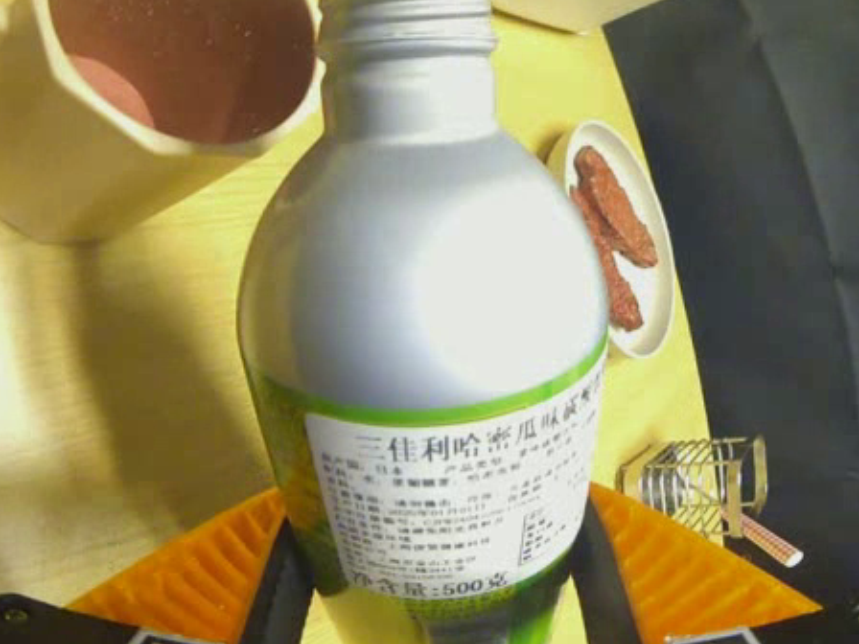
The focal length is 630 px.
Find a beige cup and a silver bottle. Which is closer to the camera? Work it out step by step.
Beige cup: pixel (144, 89), depth ≈ 22.8 cm
Silver bottle: pixel (424, 303), depth ≈ 8.1 cm
Compare the depths: 8.1 < 22.8
Closer: silver bottle
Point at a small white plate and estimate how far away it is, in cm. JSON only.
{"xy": [637, 342], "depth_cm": 46.0}
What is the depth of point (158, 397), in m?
0.221
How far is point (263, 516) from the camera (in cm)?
12.3
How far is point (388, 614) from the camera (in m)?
0.104
